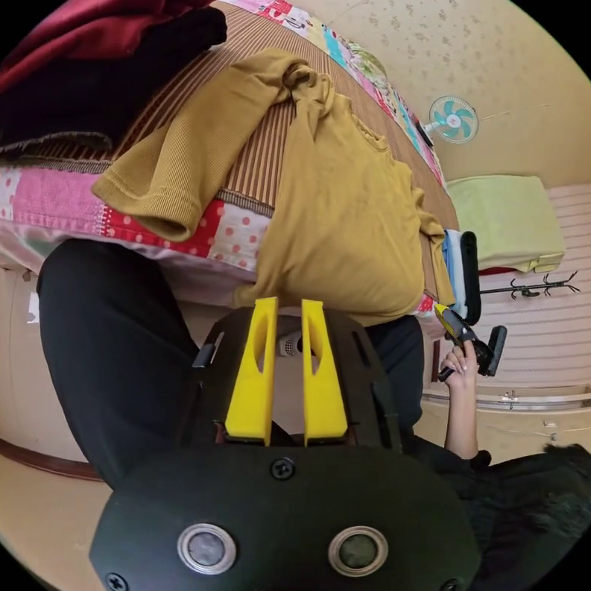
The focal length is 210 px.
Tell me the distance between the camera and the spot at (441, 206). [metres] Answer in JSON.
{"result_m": 1.008}

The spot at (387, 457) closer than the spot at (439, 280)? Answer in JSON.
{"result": true}

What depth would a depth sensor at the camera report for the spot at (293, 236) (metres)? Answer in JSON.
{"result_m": 0.263}

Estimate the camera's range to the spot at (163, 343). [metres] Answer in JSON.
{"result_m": 0.178}

